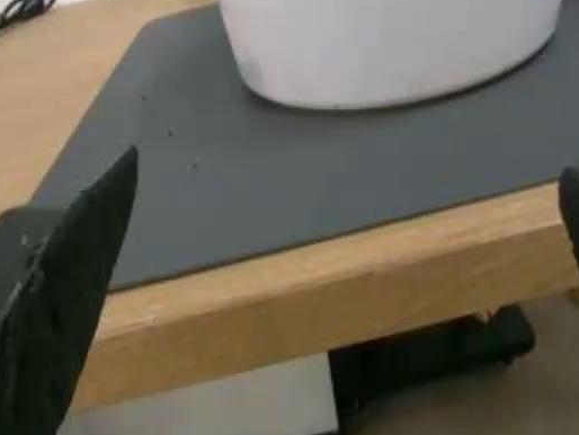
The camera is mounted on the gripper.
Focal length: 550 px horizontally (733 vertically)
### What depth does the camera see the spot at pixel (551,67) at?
0.283 m.

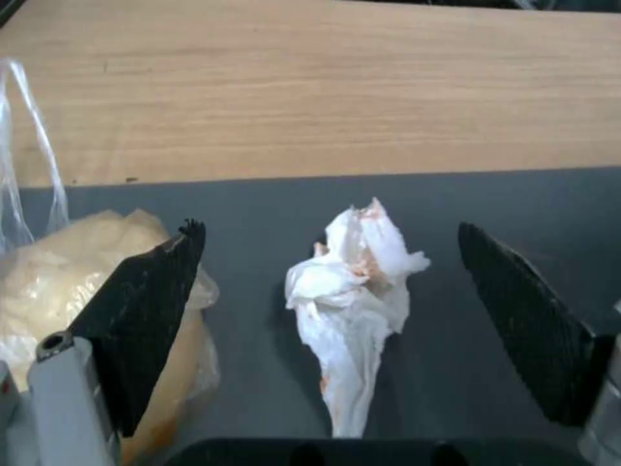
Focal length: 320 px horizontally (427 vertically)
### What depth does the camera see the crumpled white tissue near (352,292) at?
0.150 m.

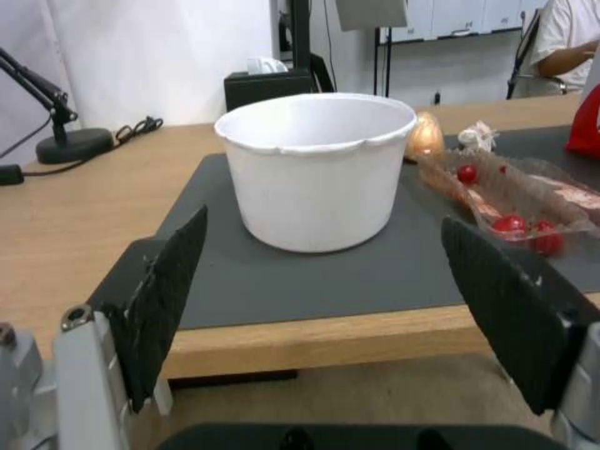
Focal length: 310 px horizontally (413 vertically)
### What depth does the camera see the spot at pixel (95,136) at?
0.663 m.

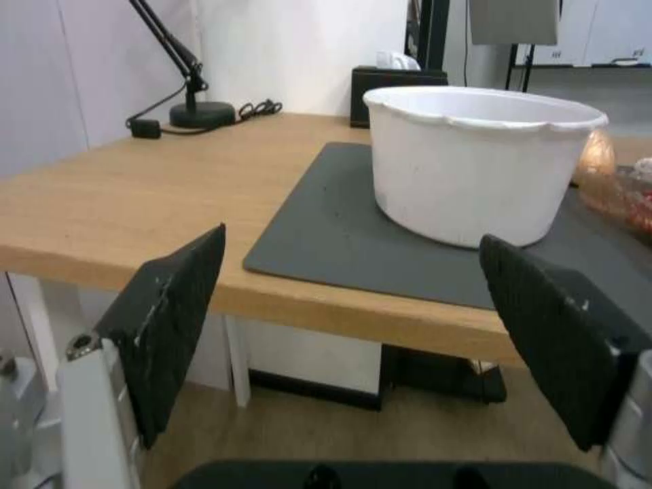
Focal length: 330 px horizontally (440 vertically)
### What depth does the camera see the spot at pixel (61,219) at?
0.376 m.

